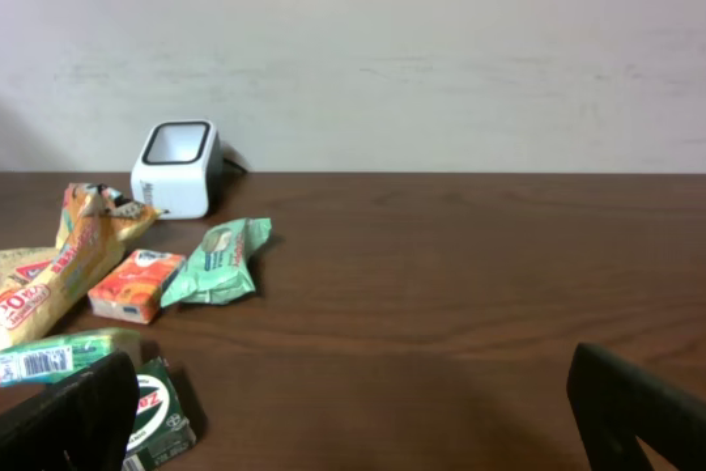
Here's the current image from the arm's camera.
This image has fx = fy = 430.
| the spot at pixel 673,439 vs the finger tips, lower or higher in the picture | lower |
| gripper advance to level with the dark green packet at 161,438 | 9.9cm |
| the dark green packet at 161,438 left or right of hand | left |
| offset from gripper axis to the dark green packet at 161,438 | 10.6cm to the left; 13.7cm down |
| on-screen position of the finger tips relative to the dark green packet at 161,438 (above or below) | above |
